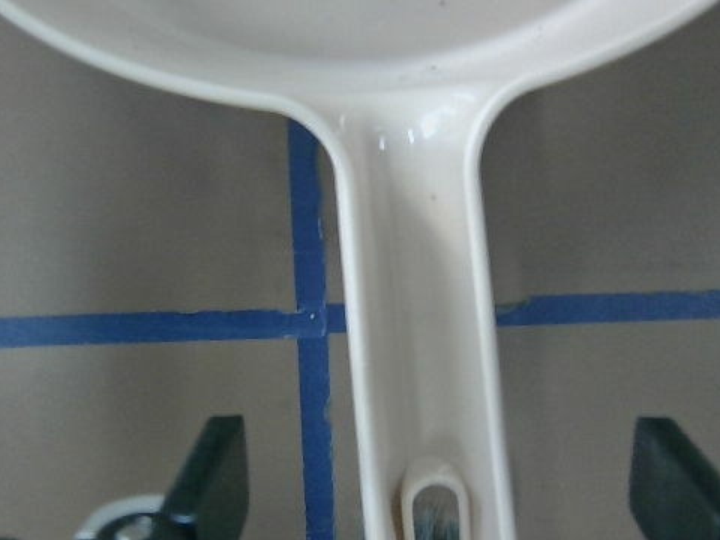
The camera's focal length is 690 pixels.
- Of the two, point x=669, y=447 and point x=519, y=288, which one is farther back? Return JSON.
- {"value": "point x=519, y=288"}
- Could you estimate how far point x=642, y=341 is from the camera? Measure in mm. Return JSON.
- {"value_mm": 222}
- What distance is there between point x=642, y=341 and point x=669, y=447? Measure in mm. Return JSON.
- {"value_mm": 104}
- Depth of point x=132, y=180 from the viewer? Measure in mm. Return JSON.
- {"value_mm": 210}
